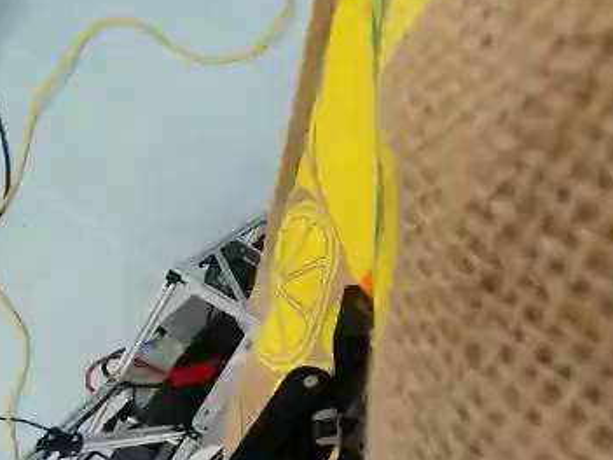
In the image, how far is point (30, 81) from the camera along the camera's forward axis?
1367 millimetres

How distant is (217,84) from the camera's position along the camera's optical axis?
124.7 cm

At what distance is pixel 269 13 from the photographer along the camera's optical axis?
3.816 ft

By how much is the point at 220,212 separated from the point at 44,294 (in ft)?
2.08

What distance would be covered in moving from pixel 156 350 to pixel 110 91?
0.78 m

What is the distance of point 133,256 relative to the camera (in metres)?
1.43

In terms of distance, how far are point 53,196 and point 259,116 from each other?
674mm

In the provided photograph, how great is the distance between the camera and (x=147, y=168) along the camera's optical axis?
4.440 feet

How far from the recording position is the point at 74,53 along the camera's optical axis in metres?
1.32

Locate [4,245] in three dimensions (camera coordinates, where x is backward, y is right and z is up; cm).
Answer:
(-152.0, -90.5, -4.1)

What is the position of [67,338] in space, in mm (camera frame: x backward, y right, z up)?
(-1556, -738, -338)

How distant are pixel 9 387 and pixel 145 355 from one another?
98.1cm

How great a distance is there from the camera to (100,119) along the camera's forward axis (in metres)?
1.35

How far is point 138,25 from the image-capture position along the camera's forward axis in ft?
4.12

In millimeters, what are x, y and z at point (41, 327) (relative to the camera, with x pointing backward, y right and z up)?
(-1568, -820, -304)

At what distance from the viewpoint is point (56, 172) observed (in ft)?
4.65
